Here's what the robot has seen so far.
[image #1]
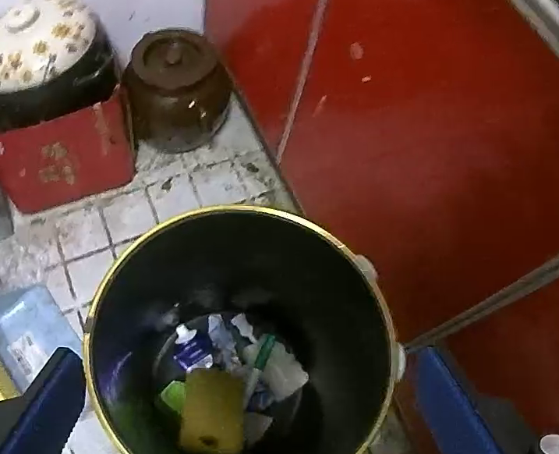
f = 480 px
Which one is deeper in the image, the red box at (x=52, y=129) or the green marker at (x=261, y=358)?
Of the green marker at (x=261, y=358) and the red box at (x=52, y=129), the one with the larger depth is the red box.

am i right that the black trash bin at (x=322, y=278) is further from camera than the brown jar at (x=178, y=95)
Nope

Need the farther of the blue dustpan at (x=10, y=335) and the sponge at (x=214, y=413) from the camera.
Ranking the blue dustpan at (x=10, y=335) and the sponge at (x=214, y=413) by depth, the farther comes out as the blue dustpan.

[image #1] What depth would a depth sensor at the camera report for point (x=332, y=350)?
The range from the camera to point (x=332, y=350) is 508 mm.

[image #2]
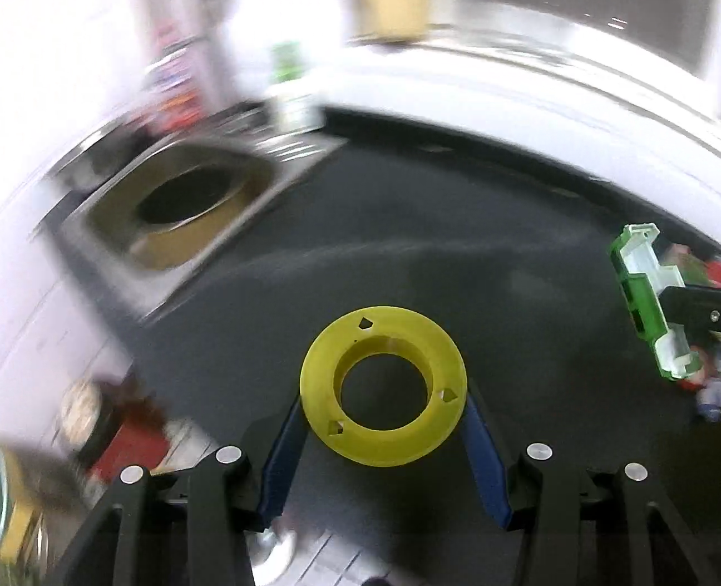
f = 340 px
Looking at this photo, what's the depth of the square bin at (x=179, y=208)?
The square bin at (x=179, y=208) is at a depth of 567 mm.

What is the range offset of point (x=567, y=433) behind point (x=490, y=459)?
The distance from the camera to point (x=567, y=433) minus the distance to point (x=490, y=459) comes out to 156 mm.

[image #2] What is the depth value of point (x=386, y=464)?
The camera sees point (x=386, y=464) at a depth of 100 mm.

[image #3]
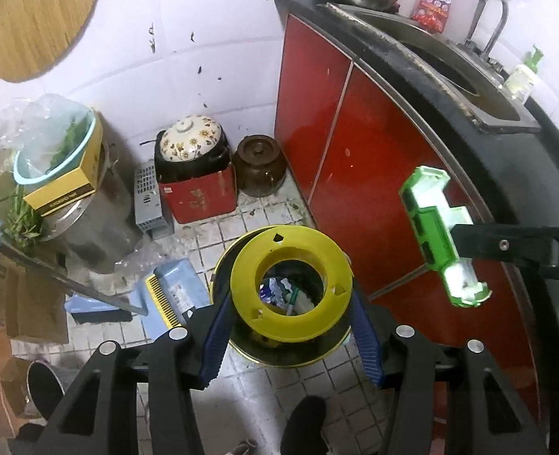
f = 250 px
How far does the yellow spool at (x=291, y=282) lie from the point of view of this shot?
From where the picture was taken, the yellow spool at (x=291, y=282) is about 632 mm away.

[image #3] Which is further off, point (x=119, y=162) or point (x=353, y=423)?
As for point (x=119, y=162) and point (x=353, y=423), the farther away is point (x=119, y=162).

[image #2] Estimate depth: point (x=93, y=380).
From the lens, point (x=93, y=380) is about 828 mm away.

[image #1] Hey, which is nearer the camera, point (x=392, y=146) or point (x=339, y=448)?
Looking at point (x=392, y=146) and point (x=339, y=448), what sits nearer the lens is point (x=339, y=448).

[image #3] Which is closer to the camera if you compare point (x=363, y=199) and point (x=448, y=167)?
Between point (x=363, y=199) and point (x=448, y=167), the lens is nearest to point (x=448, y=167).

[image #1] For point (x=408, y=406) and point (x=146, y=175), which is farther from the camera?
Of the pair point (x=408, y=406) and point (x=146, y=175), the one farther out is point (x=146, y=175).

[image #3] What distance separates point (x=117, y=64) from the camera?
The estimated depth of point (x=117, y=64) from the camera is 529 mm.

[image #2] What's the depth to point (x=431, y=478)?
Point (x=431, y=478) has a depth from the camera of 231 mm.

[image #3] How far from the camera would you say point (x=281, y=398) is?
Seen from the camera, point (x=281, y=398) lies at a depth of 708 mm.

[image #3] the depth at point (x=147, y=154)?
Point (x=147, y=154) appears at a camera distance of 906 mm.

